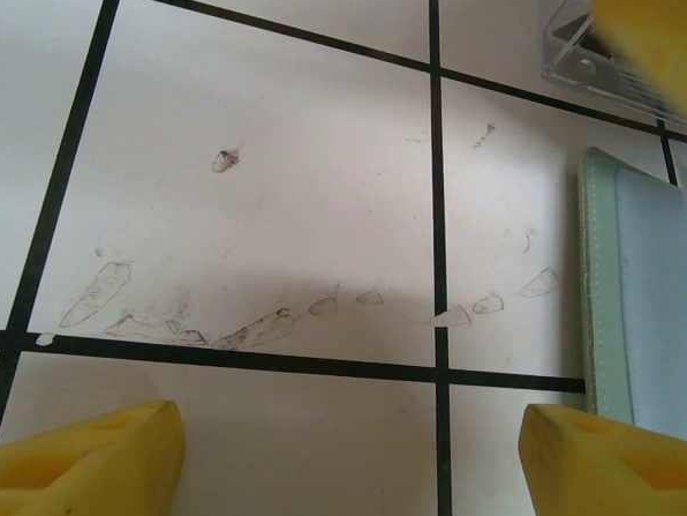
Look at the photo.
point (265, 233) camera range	11.8cm
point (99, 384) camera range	9.7cm
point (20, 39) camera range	11.5cm
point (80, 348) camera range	9.8cm
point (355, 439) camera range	10.9cm
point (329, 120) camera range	13.5cm
